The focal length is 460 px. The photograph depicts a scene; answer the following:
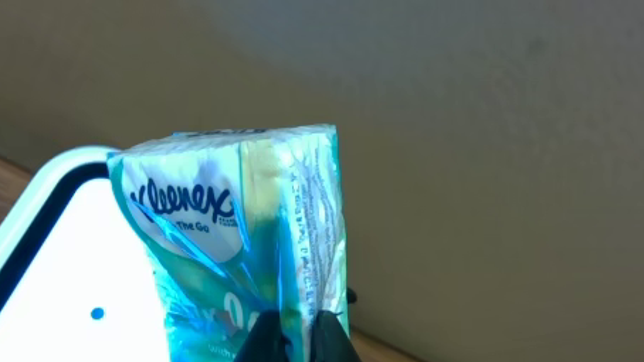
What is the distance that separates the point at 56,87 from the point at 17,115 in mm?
32

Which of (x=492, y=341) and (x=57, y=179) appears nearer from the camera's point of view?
(x=57, y=179)

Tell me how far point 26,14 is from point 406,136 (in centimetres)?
17.6

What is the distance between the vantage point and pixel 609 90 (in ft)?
0.646

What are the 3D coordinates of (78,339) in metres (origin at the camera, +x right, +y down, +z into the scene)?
(-0.076, 0.049, 0.140)

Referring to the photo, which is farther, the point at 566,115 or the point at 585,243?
the point at 585,243

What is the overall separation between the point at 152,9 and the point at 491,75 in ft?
0.472

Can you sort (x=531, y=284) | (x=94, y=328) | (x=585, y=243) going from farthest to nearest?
(x=531, y=284) > (x=585, y=243) > (x=94, y=328)

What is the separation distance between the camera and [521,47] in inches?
7.35

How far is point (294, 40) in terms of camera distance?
18.9 centimetres

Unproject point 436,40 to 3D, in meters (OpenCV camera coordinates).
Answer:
(0.046, -0.057, 0.187)

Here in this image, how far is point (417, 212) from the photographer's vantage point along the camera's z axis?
0.827 ft

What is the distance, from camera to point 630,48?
0.605 feet

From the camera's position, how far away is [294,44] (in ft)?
0.625

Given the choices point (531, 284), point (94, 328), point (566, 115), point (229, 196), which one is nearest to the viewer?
point (229, 196)

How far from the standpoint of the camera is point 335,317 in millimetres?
88

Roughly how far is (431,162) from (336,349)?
16.6cm

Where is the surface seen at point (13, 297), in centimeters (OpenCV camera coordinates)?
(-9.3, 3.5, 13.4)

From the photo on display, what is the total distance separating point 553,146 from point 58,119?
24.1cm

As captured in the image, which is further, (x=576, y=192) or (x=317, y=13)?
(x=576, y=192)

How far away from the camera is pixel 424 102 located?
20.6cm

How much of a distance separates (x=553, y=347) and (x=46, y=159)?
0.348 meters

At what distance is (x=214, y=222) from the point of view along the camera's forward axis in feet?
0.290
